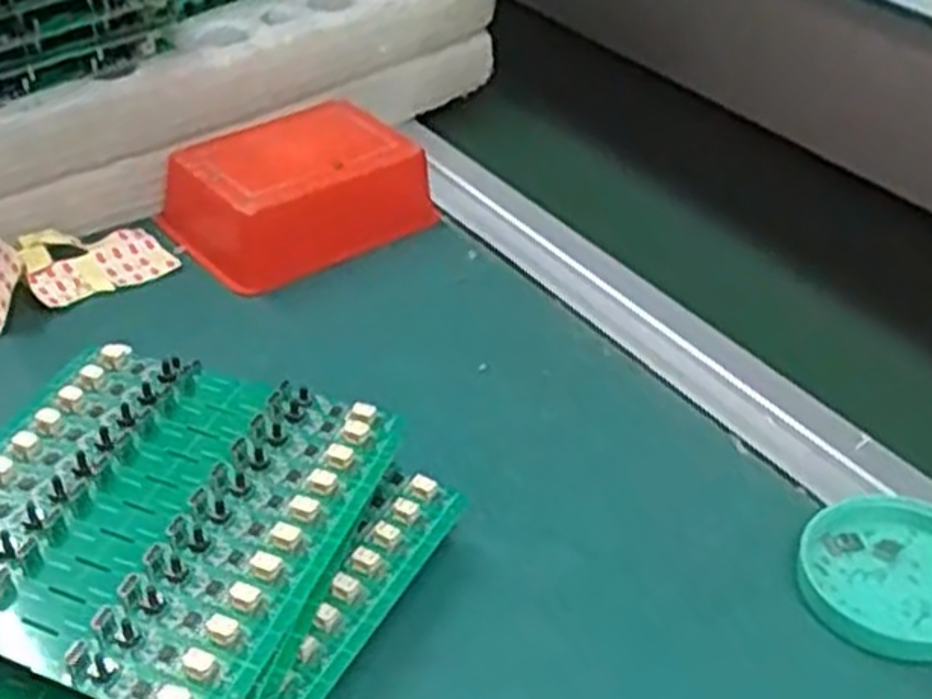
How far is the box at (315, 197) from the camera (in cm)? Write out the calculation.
Edges: (165, 234), (422, 149)
Real span ≈ 14.1 cm
Apparent span = √((422 - 165)² + (234 - 149)²) = 271 px
Focal length ≈ 1070 px
Distance = focal length × real span / apparent span = 1070 × 14.1 / 271 = 55.7 cm
